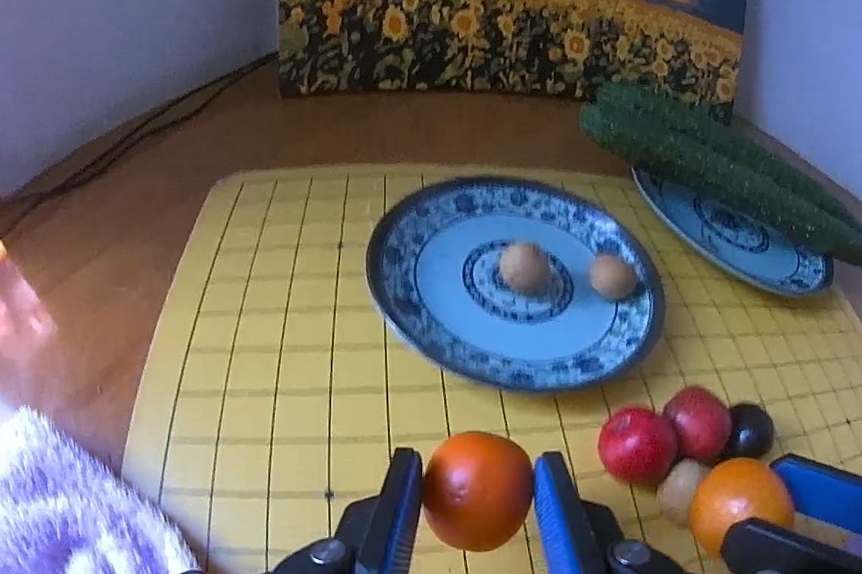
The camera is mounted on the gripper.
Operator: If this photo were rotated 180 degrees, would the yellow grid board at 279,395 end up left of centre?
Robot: no
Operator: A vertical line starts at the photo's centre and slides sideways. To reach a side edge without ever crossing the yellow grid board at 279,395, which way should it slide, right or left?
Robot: right
